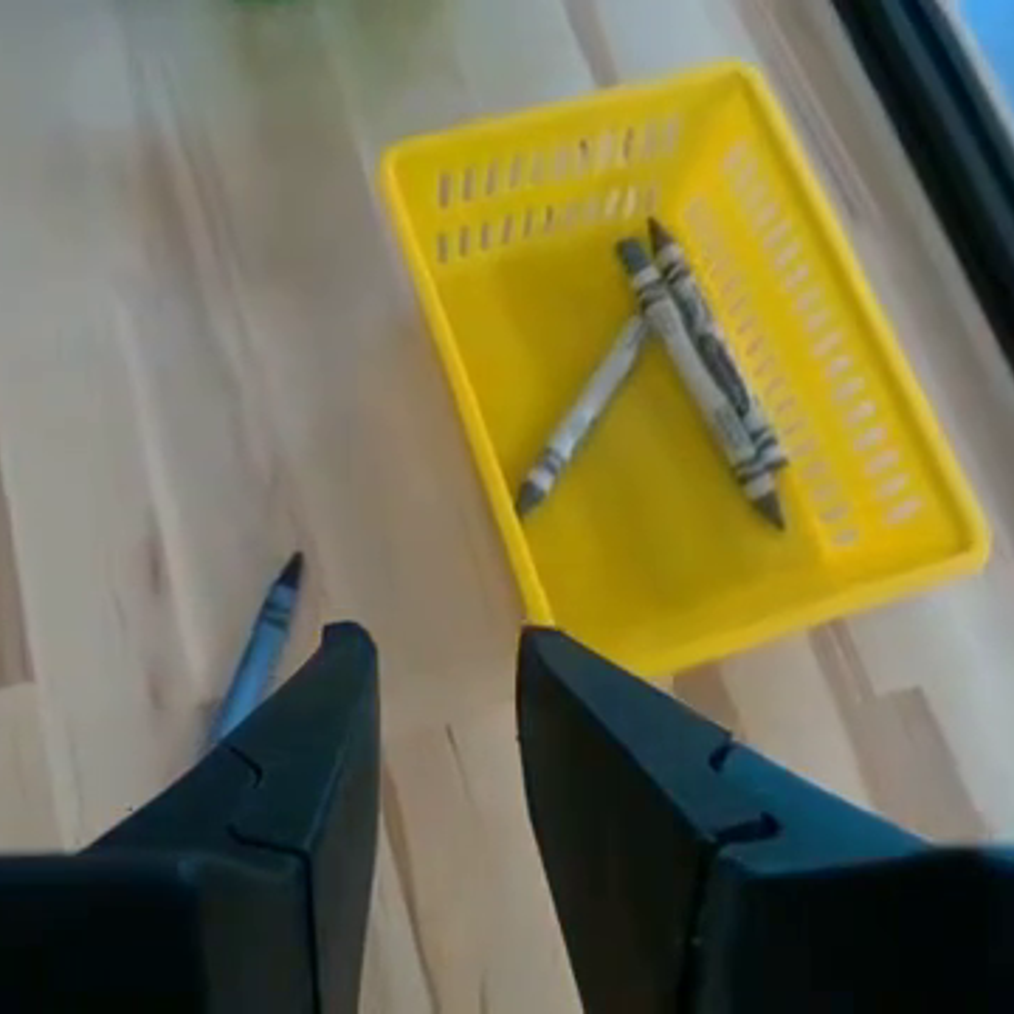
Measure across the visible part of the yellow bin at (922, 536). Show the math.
Physical span ≈ 15.3 cm
Edge pixels: (593, 94), (779, 637)
Apparent span = √((779 - 593)² + (637 - 94)²) = 574 px
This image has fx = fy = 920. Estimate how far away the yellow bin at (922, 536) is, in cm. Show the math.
Distance = focal length · physical span / apparent span = 920 · 15.3 / 574 = 24.5 cm
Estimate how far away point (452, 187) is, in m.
0.259
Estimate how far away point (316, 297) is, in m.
0.299
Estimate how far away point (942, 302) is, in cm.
30.0
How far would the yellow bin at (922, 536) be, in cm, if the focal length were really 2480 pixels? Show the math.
Distance = focal length · physical span / apparent span = 2480 · 15.3 / 574 = 66.1 cm
